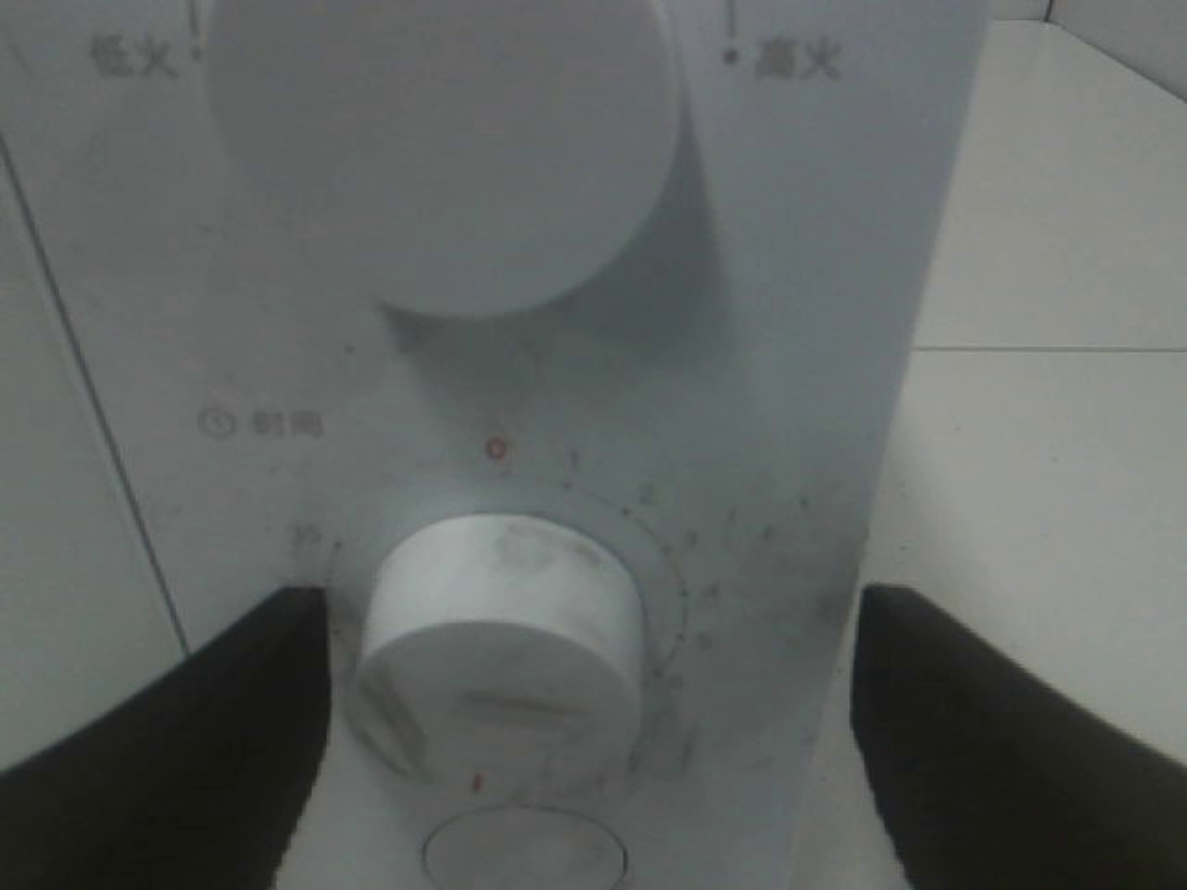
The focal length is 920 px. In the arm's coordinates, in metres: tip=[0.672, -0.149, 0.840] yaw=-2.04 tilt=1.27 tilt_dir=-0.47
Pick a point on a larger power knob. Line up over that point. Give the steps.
Larger power knob: pixel (447, 151)
Where the gripper would land: (594, 648)
Error right in the picture: about -0.015 m
Error up in the picture: about -0.001 m
Picture right, in the arm's axes = (cos(yaw), sin(yaw)) = (cos(-2.04), sin(-2.04)) = (-0.452, -0.892)
Picture up, in the arm's axes = (-sin(yaw), cos(yaw)) = (0.892, -0.452)
Move = error right * picture right + error up * picture up = -0.015 * (-0.452, -0.892) + (-0.001) * (0.892, -0.452) = (0.006, 0.014) m
Target = tip + move = (0.672, -0.149) + (0.006, 0.014) = (0.678, -0.135) m
Length of the move = sqrt(0.006^2 + 0.014^2) = 0.015 m
Lined up to begin with (within 0.02 m)? 0.015 < 0.02, so yes
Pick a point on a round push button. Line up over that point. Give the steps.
Round push button: pixel (529, 859)
Where the gripper would land: (594, 648)
Error right in the picture: about -0.009 m
Error up in the picture: about 0.005 m, after correcting for the viewing angle (in raw pixels, the point is below the landing spot)
Picture right, in the arm's axes = (cos(yaw), sin(yaw)) = (cos(-2.04), sin(-2.04)) = (-0.452, -0.892)
Picture up, in the arm's axes = (-sin(yaw), cos(yaw)) = (0.892, -0.452)
Move = error right * picture right + error up * picture up = -0.009 * (-0.452, -0.892) + 0.005 * (0.892, -0.452) = (0.009, 0.006) m
Target = tip + move = (0.672, -0.149) + (0.009, 0.006) = (0.681, -0.143) m
Length of the move = sqrt(0.009^2 + 0.006^2) = 0.011 m
Lined up to begin with (within 0.02 m)? 0.011 < 0.02, so yes
